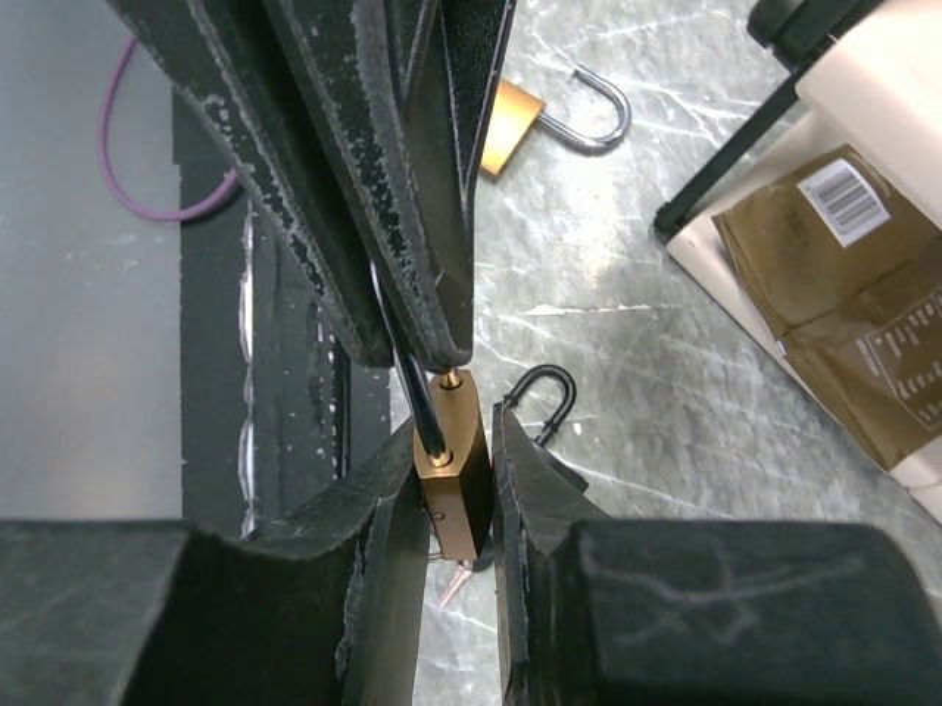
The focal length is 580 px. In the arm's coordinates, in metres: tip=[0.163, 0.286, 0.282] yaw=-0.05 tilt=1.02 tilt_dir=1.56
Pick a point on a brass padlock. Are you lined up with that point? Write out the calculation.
Brass padlock: pixel (459, 478)
Spot straight below the gripper: (461, 421)
Error right in the image ≈ 0.004 m
Error up in the image ≈ -0.012 m
Image right, in the arm's axes = (cos(yaw), sin(yaw)) = (cos(-0.05), sin(-0.05)) = (0.999, -0.050)
Image up, in the arm's axes = (-sin(yaw), cos(yaw)) = (0.050, 0.999)
Move = error right × image right + error up × image up = 0.004 × (0.999, -0.050) + (-0.012) × (0.050, 0.999) = (0.003, -0.012) m
Goal = tip + move = (0.163, 0.286) + (0.003, -0.012) = (0.166, 0.274) m
Length of the move = √(0.003² + (-0.012)²) = 0.012 m
Lined up (within 0.02 m)? 0.012 < 0.02, so yes
